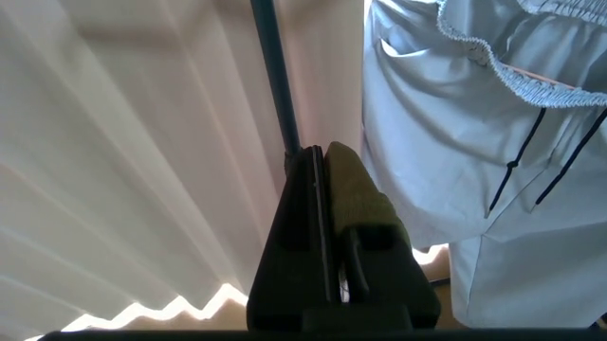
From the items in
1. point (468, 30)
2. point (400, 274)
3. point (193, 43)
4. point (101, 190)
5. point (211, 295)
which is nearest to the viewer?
point (400, 274)

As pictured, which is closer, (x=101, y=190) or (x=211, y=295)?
(x=101, y=190)

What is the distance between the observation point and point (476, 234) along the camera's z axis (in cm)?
50.9

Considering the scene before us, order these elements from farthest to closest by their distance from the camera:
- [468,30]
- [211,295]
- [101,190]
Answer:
[211,295], [101,190], [468,30]

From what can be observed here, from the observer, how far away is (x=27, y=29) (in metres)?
0.419

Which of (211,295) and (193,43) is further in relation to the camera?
(211,295)

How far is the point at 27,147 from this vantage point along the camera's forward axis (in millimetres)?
539

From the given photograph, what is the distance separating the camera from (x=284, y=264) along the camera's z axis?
0.081 metres

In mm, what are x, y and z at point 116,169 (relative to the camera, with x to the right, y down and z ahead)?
(-386, -3, 648)

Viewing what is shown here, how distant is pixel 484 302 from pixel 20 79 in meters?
0.922

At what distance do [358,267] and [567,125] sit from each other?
0.362 meters

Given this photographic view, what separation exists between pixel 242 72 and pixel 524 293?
1.963 ft

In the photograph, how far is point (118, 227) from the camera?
750mm

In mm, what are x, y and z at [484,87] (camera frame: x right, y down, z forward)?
(223, -101, 375)

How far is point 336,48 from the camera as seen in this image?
49.3 centimetres

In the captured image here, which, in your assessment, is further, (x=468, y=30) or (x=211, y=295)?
(x=211, y=295)

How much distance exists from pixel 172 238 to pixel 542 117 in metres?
0.871

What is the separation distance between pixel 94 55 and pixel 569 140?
58.3 centimetres

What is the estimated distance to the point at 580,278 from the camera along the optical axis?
41.9cm

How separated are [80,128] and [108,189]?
0.165 metres

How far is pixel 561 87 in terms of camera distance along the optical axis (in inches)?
12.31

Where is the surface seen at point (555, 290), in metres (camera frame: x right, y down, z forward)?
(0.386, 0.182, 0.465)

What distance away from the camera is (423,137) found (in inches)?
20.07
